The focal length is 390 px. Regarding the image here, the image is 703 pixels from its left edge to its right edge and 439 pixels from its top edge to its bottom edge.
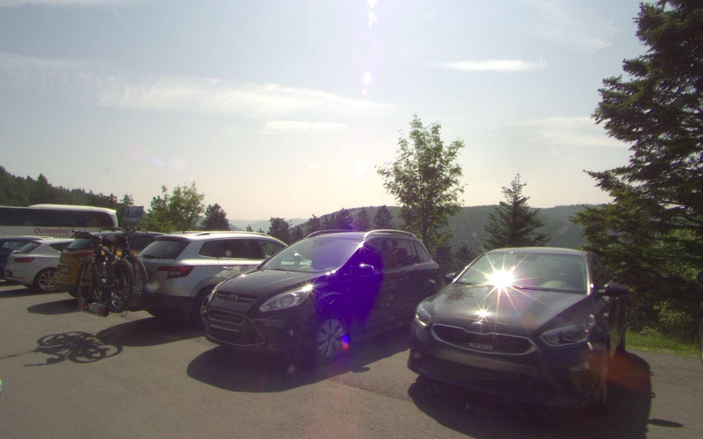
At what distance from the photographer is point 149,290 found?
5.96m

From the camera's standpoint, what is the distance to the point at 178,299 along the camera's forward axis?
6.06 metres

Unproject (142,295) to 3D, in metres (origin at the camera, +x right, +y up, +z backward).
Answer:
(-2.97, -1.04, -5.53)

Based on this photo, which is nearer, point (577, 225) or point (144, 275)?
point (144, 275)

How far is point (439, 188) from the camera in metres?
9.59

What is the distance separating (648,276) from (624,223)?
296 centimetres

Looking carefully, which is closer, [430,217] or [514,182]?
[430,217]

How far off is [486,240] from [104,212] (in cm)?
2541

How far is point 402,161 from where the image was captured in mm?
10399

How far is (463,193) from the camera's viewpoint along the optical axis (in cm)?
1020

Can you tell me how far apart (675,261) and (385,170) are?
6657mm

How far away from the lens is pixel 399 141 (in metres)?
10.1

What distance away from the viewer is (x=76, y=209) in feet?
86.5

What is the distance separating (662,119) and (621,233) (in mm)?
2665

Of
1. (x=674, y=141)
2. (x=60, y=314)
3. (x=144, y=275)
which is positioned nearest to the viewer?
(x=144, y=275)

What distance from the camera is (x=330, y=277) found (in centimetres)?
478

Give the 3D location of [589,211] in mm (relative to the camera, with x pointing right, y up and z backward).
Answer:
(5392, 181, -8913)

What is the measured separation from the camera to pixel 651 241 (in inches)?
339

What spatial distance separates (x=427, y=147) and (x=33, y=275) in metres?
10.8

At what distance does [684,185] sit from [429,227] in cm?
578

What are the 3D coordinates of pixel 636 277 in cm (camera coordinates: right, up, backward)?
(673, -131, -928)

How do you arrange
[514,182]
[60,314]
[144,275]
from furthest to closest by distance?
[514,182], [60,314], [144,275]

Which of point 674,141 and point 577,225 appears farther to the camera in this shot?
point 577,225
